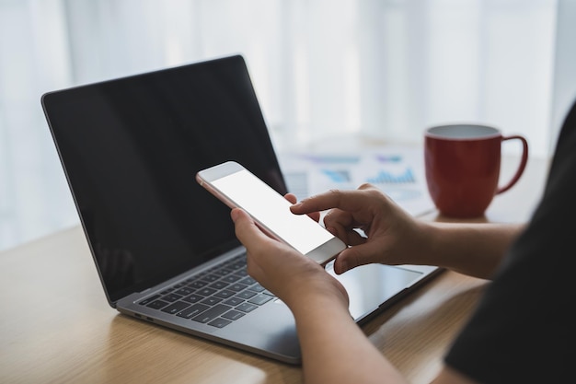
distance camera the laptop keyboard
Answer in cm. Digits only.
99.8
camera to the laptop distance pls
Answer in cm. Digits only.
106.3
How far does the smartphone located at x=270, y=211 lie from the point of view of this shot (cm)? Digits only.
97.0
I'd like the distance from the camera to the red ceramic mug. Answer in cm. Digits only.
119.4
Tell me the distance between the smartphone located at x=270, y=211 and the laptop keyboard located at x=213, y=295. Answer in cm. Digits only.
9.4
I want the depth gap: how far behind the surface at x=514, y=285 is the surface at x=331, y=224 (cm)? Digits only.
30.0
